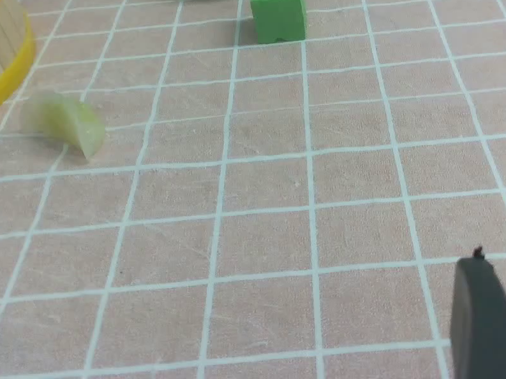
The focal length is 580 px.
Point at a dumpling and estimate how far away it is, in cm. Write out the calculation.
Position in the image: (66, 121)
Opposite edges: (56, 140), (76, 98)
Size in pixels = sqrt((76 - 56)^2 + (140 - 98)^2) = 47 px
Physical size: about 2.8 cm
Depth = focal length * physical size / size in pixels = 580 * 2.8 / 47 = 34.6 cm
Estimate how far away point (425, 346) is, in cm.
23.6
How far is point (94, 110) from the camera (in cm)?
37.3
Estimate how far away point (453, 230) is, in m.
0.276
